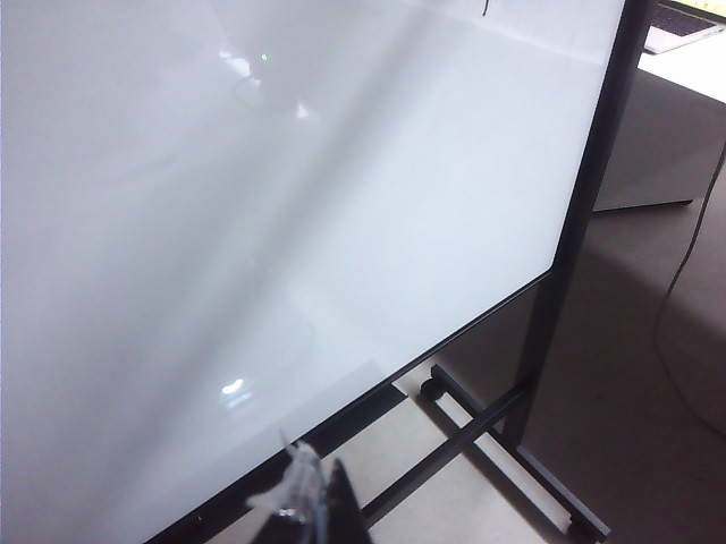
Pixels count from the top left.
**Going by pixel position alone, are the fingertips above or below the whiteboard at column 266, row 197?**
below

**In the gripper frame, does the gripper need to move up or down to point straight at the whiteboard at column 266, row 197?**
down

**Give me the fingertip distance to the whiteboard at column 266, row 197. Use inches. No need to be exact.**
12 inches

